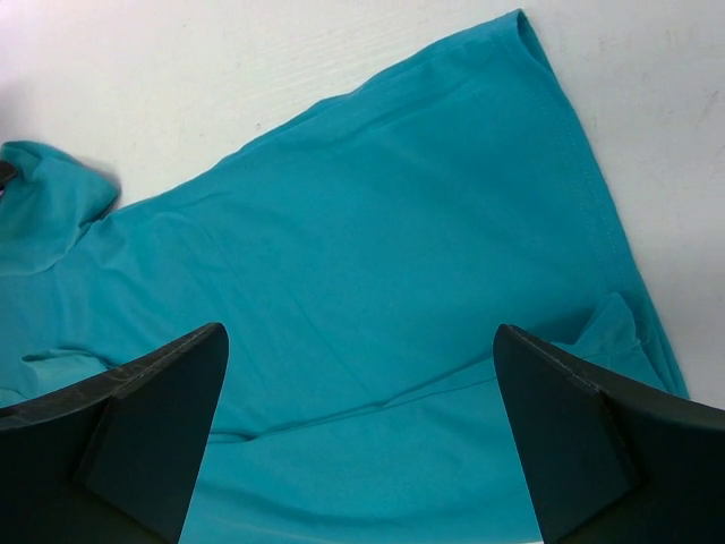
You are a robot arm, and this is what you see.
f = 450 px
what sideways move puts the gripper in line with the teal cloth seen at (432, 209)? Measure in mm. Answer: 49mm right, more or less.
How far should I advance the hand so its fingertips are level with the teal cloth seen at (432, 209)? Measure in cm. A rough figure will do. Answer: Approx. 13cm.
